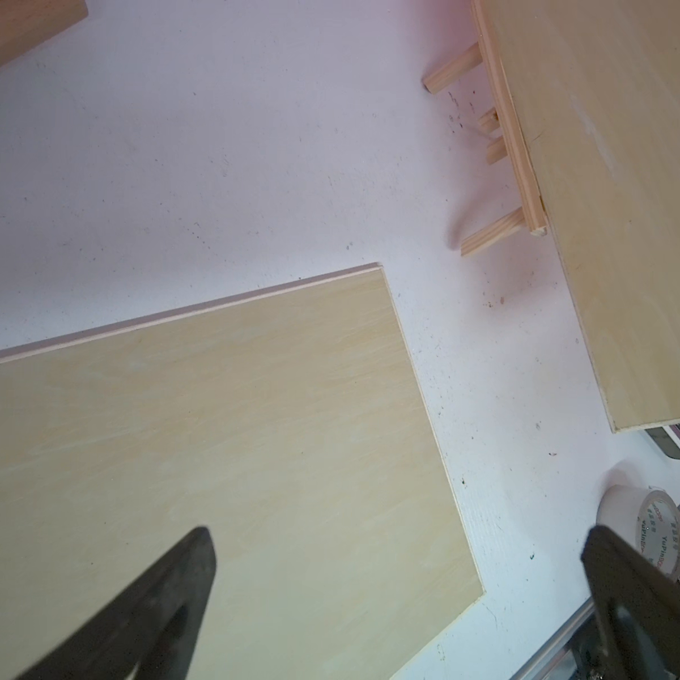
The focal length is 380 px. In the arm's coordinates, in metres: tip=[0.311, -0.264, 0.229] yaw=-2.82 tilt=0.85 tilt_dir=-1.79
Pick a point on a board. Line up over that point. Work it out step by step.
Board: at (239, 416)
Where the gripper would land: (250, 471)
Gap right in the picture ≈ -0.011 m
Gap up in the picture ≈ 0.036 m
Picture right, in the arm's axes = (cos(yaw), sin(yaw)) = (cos(-2.82), sin(-2.82)) = (-0.949, -0.316)
Picture up, in the arm's axes = (-sin(yaw), cos(yaw)) = (0.316, -0.949)
Move = gap right * picture right + gap up * picture up = -0.011 * (-0.949, -0.316) + 0.036 * (0.316, -0.949) = (0.022, -0.031) m
Goal = tip + move = (0.311, -0.264) + (0.022, -0.031) = (0.333, -0.295) m
Length of the move = sqrt(0.022^2 + (-0.031)^2) = 0.038 m
Already lined up (within 0.02 m)? 0.038 >= 0.02, so no
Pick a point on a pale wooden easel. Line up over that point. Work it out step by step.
Pale wooden easel: at (515, 143)
Where the gripper would land: (250, 471)
Gap right in the picture ≈ 0.183 m
Gap up in the picture ≈ 0.257 m
Picture right, in the arm's axes = (cos(yaw), sin(yaw)) = (cos(-2.82), sin(-2.82)) = (-0.949, -0.316)
Picture up, in the arm's axes = (-sin(yaw), cos(yaw)) = (0.316, -0.949)
Move = gap right * picture right + gap up * picture up = 0.183 * (-0.949, -0.316) + 0.257 * (0.316, -0.949) = (-0.092, -0.302) m
Goal = tip + move = (0.311, -0.264) + (-0.092, -0.302) = (0.219, -0.566) m
Length of the move = sqrt((-0.092)^2 + (-0.302)^2) = 0.316 m
Already lined up (within 0.02 m)? 0.316 >= 0.02, so no
